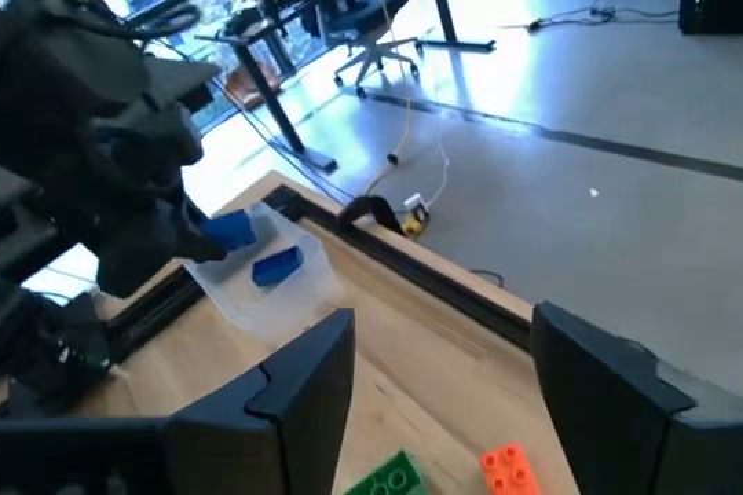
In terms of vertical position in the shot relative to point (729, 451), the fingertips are further up.
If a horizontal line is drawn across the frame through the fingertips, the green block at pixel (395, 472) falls below it.
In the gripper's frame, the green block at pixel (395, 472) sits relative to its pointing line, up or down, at 9 inches down.
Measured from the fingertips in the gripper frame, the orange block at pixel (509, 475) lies 2 inches right, 8 inches down and 5 inches forward.
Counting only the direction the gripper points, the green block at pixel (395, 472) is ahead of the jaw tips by 6 inches.
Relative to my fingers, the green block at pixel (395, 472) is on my left.
